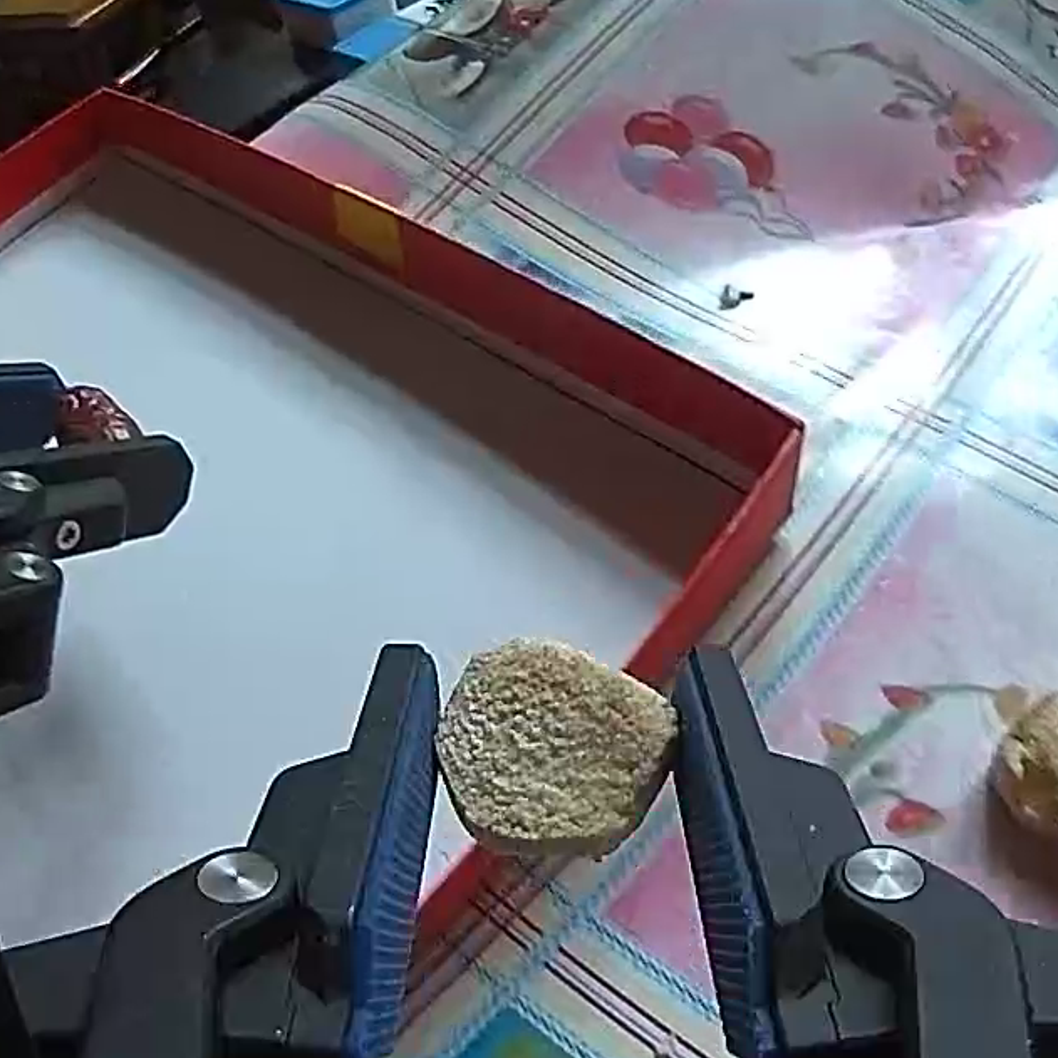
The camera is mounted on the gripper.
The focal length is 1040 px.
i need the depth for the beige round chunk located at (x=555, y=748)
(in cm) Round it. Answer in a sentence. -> Along the camera's viewing axis, the beige round chunk located at (x=555, y=748) is 11 centimetres out.
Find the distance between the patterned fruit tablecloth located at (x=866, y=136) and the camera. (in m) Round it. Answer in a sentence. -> Along the camera's viewing axis, the patterned fruit tablecloth located at (x=866, y=136) is 0.29 metres out.
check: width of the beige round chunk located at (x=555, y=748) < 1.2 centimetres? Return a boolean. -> false
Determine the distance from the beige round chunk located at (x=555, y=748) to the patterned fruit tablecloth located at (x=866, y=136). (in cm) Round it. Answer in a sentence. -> Going straight from the beige round chunk located at (x=555, y=748) to the patterned fruit tablecloth located at (x=866, y=136) covers 24 centimetres.
